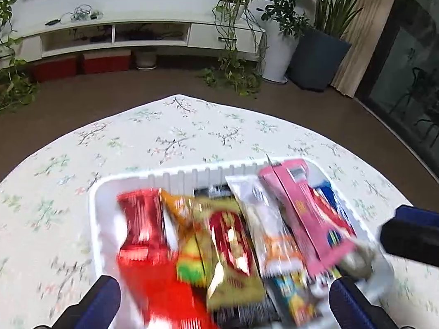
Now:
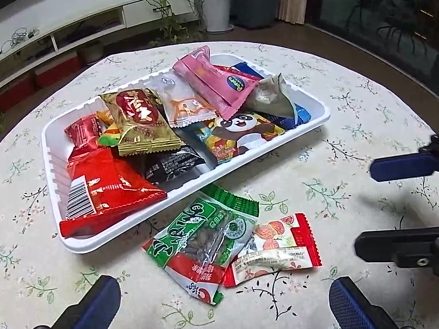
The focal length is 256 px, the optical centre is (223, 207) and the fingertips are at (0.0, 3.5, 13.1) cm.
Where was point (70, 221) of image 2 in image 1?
out of view
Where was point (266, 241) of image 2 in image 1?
out of view
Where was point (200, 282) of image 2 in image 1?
out of view
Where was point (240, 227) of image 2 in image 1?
out of view
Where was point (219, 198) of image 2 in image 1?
out of view
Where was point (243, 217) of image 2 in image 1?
out of view
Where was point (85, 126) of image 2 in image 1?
[145, 207]
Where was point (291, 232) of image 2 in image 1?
out of view
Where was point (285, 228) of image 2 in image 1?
out of view
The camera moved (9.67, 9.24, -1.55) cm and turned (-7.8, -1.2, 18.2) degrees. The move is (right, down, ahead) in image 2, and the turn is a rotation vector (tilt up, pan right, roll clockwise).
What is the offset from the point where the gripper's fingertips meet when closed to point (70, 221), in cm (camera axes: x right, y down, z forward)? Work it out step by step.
Match in image 1: out of view, so can't triangulate
Depth ≈ 16.9 cm
Right of the camera ≈ -11.6 cm
Down from the camera ≈ 1.1 cm
Offset = (right, down, depth) - fingertips = (-11.6, 1.1, 16.9) - (0.0, 3.5, 13.1) = (-11.6, -2.4, 3.8) cm
Between the fingers? no
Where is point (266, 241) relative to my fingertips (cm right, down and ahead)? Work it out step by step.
Match in image 1: out of view, so can't triangulate
Depth ≈ 19.3 cm
Right of the camera = (x - centre x) × depth / focal length = (266 - 223) × 19.3 / 256 = 3.2 cm
Down from the camera = (y - centre y) × depth / focal length = (241 - 207) × 19.3 / 256 = 2.6 cm
Offset = (right, down, depth) - fingertips = (3.2, 2.6, 19.3) - (0.0, 3.5, 13.1) = (3.2, -0.9, 6.2) cm
Between the fingers? no
